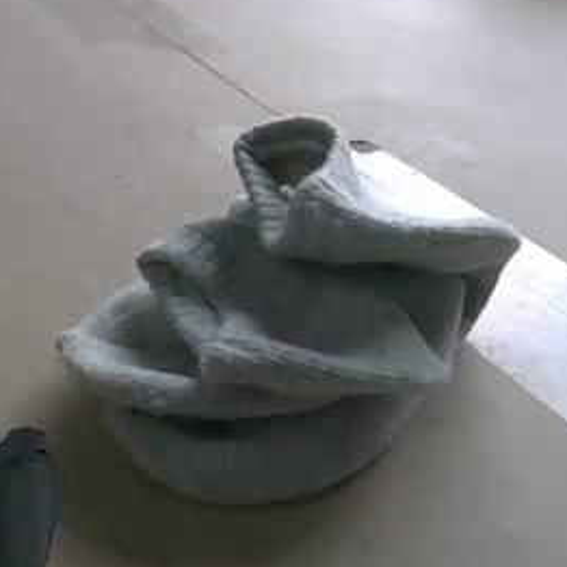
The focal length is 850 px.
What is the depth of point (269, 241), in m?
0.223
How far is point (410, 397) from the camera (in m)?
0.228
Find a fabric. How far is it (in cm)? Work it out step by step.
Position in the image: (282, 334)
Edges: (190, 225), (407, 421)
Span in the image = sqrt((407 - 190)^2 + (421 - 225)^2) = 292 px
True span: about 8.0 cm
Distance from the camera = focal length * true span / span in the image = 850 * 8.0 / 292 = 23.3 cm
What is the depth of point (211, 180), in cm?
33.4
